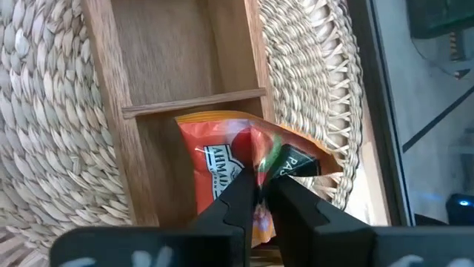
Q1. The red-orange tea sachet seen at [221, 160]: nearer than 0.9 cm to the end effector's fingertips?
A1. no

